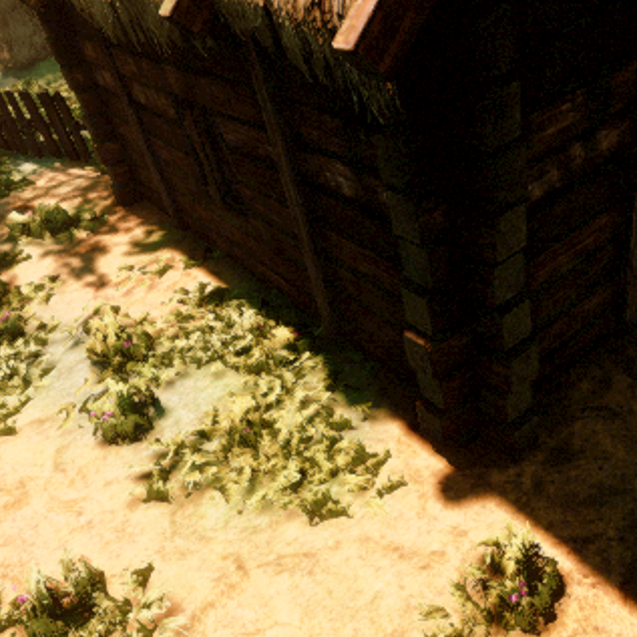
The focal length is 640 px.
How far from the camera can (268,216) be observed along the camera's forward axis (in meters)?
6.80

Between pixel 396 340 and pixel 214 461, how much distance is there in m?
1.96

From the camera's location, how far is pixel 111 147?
10408 mm

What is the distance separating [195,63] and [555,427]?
4.71 meters

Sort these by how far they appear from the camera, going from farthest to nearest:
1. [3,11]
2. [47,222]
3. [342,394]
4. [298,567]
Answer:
[3,11] → [47,222] → [342,394] → [298,567]

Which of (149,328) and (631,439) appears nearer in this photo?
(631,439)

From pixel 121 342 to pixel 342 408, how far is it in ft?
9.06

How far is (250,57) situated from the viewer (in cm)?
520

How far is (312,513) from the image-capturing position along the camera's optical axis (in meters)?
5.03

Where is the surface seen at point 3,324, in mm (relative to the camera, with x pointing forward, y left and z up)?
(8383, 3860, -114)

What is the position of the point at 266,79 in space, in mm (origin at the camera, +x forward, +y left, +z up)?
(5203, 380, 1840)

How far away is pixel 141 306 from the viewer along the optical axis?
27.1 feet

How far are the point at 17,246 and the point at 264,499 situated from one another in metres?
7.28

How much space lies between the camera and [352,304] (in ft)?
20.1

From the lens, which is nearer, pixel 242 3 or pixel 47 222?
pixel 242 3

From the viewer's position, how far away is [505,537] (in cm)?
438

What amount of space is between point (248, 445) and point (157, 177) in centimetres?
483

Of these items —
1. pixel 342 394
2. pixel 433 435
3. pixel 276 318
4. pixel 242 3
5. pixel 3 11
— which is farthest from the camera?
pixel 3 11

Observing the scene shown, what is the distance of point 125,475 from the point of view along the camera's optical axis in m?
5.94

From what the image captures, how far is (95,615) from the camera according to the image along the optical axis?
15.8ft

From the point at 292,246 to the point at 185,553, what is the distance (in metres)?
3.13

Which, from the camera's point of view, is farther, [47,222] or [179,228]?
[47,222]

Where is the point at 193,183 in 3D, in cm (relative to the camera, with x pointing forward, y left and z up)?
(835, 151, 165)
